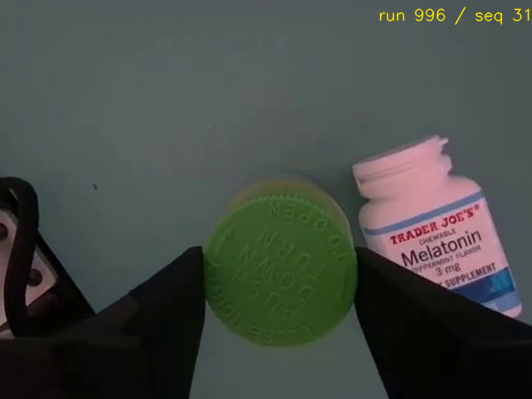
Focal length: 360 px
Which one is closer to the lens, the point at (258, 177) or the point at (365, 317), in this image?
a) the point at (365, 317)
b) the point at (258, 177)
a)
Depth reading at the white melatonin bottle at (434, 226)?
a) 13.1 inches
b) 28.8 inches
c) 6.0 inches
c)
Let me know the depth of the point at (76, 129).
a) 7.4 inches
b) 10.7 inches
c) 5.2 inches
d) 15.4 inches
a)
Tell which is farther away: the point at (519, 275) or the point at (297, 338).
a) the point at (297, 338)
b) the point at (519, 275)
b)
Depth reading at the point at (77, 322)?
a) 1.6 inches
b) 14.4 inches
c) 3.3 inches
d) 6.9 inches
d)
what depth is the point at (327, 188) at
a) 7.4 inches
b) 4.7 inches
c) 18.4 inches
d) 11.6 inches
a)
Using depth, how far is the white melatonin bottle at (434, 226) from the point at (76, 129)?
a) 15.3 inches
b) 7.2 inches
b)
